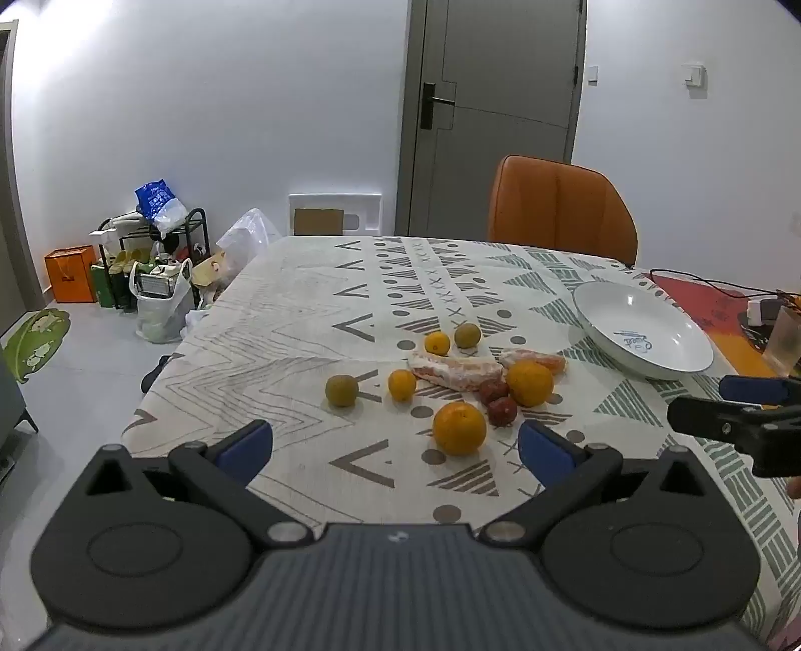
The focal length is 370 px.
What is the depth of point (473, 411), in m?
0.254
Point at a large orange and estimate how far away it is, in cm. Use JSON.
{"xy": [459, 428], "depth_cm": 24.6}
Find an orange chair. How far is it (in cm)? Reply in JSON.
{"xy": [561, 211], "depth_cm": 88.4}
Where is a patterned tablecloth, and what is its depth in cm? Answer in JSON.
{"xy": [311, 311], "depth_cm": 40.5}
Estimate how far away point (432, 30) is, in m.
1.273
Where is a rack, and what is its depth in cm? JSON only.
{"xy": [105, 265], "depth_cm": 155.5}
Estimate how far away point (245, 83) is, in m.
1.349
